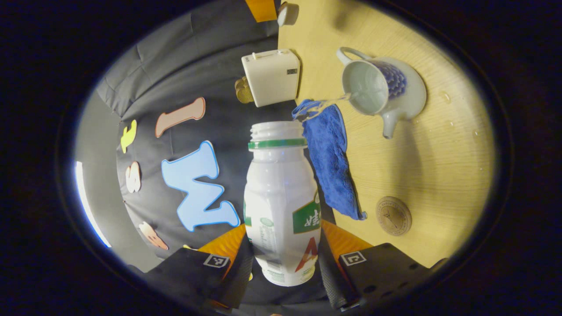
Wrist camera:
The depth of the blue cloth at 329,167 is 32.0 cm.
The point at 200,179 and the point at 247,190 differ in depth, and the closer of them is the point at 247,190.
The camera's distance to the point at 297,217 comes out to 7.9 cm.
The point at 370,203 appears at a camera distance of 22.9 cm.
